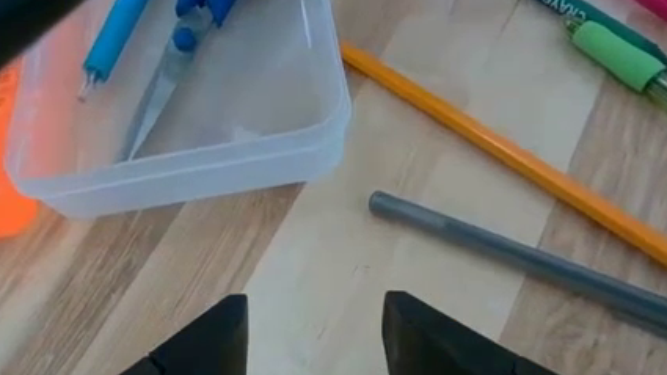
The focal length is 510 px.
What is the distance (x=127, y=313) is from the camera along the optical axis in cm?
18.5

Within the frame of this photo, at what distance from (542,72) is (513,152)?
45mm

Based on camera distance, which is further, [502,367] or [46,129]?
[46,129]

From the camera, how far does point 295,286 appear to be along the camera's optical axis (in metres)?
0.184

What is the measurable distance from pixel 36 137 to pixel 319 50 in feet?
0.397

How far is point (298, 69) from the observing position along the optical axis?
235mm

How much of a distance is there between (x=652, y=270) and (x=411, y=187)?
0.268 feet

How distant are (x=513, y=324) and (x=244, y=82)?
0.151 metres

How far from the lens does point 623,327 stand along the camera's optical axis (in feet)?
0.545

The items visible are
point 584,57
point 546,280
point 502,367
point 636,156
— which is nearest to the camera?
point 502,367

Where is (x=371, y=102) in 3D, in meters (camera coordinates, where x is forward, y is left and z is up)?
(0.224, -0.015, 0.036)

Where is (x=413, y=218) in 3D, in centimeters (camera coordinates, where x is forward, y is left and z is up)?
(18.8, -2.8, -1.2)

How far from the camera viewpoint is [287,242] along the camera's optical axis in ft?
0.636

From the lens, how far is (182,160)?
0.570 ft

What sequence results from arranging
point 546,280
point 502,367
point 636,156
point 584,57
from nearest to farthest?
point 502,367 < point 546,280 < point 636,156 < point 584,57

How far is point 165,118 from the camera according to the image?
0.749 feet

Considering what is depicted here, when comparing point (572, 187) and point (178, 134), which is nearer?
point (572, 187)

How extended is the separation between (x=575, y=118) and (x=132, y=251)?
0.181 m

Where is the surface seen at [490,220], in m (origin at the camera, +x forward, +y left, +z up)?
(0.190, -0.056, -0.012)

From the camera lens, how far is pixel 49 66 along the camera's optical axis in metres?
0.220

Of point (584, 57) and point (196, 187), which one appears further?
point (584, 57)

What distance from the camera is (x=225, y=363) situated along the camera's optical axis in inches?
2.93

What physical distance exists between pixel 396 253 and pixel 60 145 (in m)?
0.150
